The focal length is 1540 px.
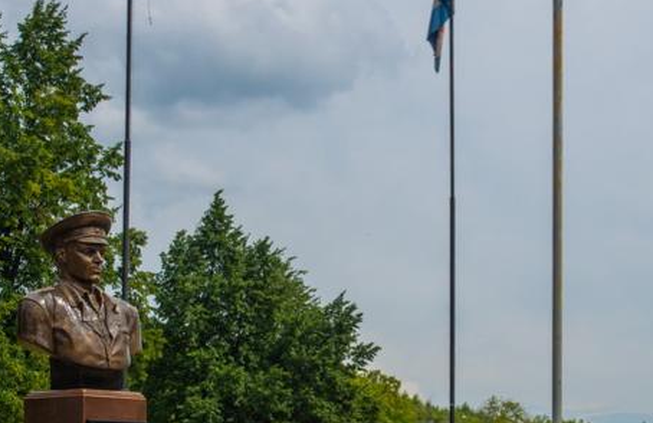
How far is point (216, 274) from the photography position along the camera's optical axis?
51690mm

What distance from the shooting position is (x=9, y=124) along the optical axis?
37.3 m

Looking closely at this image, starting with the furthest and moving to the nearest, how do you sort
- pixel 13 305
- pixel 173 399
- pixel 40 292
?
1. pixel 173 399
2. pixel 13 305
3. pixel 40 292

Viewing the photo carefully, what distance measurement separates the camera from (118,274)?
3866 centimetres

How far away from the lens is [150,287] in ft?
134

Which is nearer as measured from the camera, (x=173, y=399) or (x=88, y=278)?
(x=88, y=278)

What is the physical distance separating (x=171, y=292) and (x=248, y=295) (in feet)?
8.26

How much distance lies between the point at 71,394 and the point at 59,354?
0.47 meters

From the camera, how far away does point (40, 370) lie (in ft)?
120

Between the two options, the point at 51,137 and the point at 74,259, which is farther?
the point at 51,137

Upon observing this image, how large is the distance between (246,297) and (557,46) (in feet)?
107

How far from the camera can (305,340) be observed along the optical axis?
50732 mm

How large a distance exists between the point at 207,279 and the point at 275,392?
4.92 meters

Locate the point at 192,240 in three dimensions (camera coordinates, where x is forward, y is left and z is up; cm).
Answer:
(5279, 458, -102)

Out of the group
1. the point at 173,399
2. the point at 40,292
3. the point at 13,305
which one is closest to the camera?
the point at 40,292

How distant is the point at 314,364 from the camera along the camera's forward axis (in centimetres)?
4996

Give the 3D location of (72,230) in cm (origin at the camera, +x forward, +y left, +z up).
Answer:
(1272, 208, -16)

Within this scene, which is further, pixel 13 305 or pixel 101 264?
pixel 13 305

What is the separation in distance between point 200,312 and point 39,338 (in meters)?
38.1

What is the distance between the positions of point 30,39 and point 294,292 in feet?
55.5

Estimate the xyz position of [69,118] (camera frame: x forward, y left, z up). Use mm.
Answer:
(39607, 6513, 2343)

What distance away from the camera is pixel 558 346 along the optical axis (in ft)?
60.0

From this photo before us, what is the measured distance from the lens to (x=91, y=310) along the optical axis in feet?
40.7
